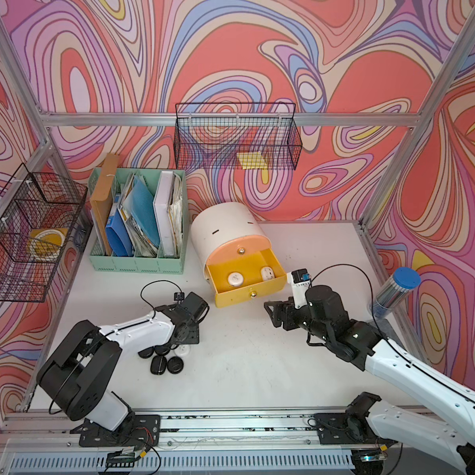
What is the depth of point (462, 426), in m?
0.43
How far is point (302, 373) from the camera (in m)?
0.86
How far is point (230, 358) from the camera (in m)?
0.88
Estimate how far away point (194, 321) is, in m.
0.75
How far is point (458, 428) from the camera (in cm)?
43.9
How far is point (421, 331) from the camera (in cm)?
94.3
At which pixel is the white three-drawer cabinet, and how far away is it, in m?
(212, 225), 0.926 m
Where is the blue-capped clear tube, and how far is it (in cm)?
(402, 280), 81.1 cm
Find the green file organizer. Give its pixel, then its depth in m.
(177, 265), 1.017 m
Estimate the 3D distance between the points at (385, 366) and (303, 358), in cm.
38.7
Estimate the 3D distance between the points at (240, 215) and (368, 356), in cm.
53.6
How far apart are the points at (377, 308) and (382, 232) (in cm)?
37.3
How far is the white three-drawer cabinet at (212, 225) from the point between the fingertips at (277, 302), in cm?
31.1
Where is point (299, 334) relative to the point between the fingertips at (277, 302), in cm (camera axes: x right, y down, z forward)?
3.1, 6.0, -10.3
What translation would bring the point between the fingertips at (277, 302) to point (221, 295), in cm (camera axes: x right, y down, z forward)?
-15.6, -1.7, 0.2
